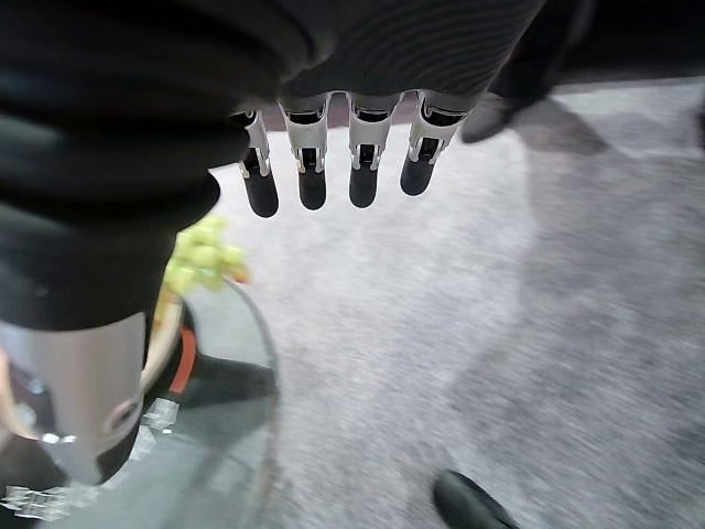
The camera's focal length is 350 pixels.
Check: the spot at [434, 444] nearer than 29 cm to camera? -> No.
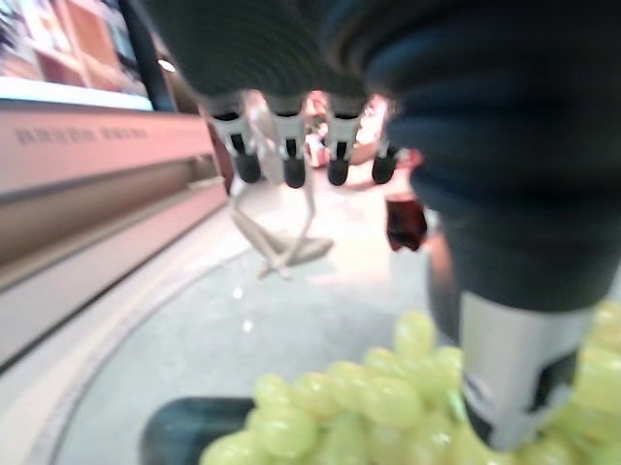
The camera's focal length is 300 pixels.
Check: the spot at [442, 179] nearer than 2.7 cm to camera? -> No.
